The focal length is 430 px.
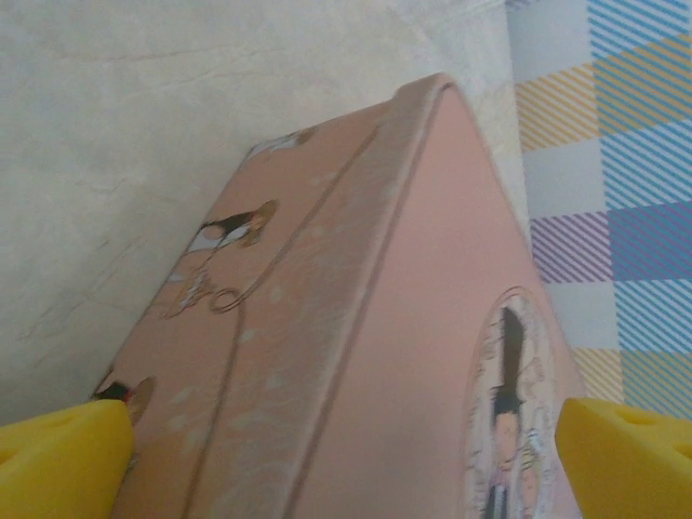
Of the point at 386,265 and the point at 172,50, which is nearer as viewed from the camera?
the point at 386,265

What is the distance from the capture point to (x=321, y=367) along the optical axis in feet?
0.26

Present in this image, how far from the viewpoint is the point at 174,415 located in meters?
0.09

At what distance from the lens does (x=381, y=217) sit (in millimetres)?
97

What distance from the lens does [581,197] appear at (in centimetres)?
52.5

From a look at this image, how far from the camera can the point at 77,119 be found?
0.12 meters

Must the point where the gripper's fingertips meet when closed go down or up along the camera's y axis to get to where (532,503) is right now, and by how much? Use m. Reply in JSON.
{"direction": "down", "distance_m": 0.057}

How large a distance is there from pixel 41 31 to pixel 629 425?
170 millimetres

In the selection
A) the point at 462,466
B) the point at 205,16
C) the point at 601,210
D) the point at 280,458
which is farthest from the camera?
the point at 601,210

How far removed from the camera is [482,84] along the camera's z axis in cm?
40.6

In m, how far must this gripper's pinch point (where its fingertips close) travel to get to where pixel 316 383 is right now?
0.02

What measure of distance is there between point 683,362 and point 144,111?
609 millimetres

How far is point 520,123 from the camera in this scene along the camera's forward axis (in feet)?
1.81

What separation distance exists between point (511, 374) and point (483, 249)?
0.05 meters

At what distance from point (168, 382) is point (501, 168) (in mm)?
409

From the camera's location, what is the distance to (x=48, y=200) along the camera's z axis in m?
0.12

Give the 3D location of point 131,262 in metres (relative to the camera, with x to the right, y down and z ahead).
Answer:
(-0.066, 0.000, 0.134)

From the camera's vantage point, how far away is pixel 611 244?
0.51 metres

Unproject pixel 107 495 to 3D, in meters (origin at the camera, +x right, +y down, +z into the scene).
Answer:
(-0.047, 0.048, 0.085)

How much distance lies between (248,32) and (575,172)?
18.86 inches

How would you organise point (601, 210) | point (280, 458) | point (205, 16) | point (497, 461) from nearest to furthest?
1. point (280, 458)
2. point (497, 461)
3. point (205, 16)
4. point (601, 210)

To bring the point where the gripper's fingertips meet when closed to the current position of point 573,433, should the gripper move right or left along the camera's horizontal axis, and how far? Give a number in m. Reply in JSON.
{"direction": "right", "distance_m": 0.048}

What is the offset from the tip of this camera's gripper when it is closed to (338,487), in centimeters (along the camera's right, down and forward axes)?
(-0.1, 0.5, -1.9)

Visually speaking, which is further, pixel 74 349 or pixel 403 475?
pixel 74 349

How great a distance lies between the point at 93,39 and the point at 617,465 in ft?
0.56

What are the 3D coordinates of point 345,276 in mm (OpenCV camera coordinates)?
(1, 3, 91)

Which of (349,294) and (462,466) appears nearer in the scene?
(349,294)
